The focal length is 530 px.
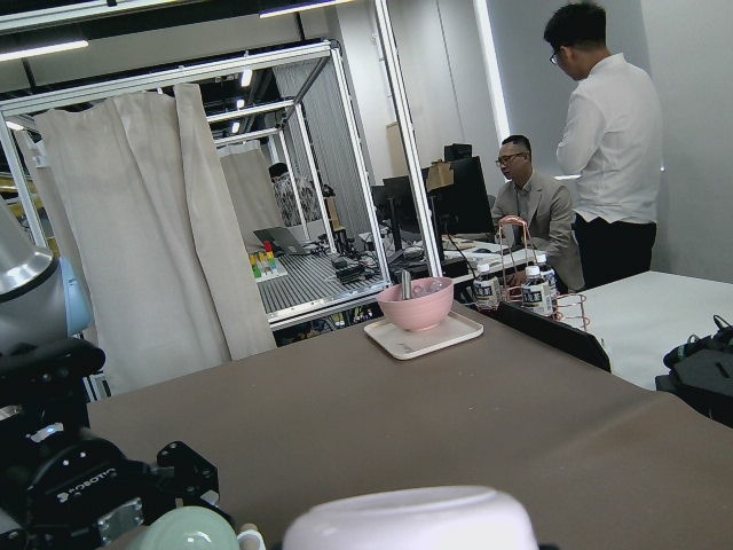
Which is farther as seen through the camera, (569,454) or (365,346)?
(365,346)

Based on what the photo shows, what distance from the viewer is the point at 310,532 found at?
11.1cm

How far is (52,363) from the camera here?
0.400 m

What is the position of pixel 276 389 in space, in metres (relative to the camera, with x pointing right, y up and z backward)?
(-0.198, -0.251, -1.150)

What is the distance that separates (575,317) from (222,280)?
48.94 inches

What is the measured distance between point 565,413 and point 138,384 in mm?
1658

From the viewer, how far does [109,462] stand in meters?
0.377

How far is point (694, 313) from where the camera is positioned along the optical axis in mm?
1247

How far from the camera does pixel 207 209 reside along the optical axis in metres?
1.918

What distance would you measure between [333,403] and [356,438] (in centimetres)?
15.7

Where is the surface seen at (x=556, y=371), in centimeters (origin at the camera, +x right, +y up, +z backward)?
(32.6, -17.1, -91.8)

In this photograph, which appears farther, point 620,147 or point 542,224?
point 542,224

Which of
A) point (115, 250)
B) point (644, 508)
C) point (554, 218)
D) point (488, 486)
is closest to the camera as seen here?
point (644, 508)

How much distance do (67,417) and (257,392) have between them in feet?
2.529

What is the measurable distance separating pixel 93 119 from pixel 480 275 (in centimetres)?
143.9

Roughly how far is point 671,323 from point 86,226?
6.016 feet

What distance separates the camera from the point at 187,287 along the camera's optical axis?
1938 millimetres

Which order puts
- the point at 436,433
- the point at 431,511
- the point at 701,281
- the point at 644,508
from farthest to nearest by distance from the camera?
the point at 701,281
the point at 436,433
the point at 644,508
the point at 431,511

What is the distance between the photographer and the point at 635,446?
663 mm

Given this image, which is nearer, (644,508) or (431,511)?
(431,511)

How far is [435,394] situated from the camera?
3.077 ft

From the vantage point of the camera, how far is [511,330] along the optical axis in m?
1.162

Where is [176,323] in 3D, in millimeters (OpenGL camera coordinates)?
(-707, -187, -1961)
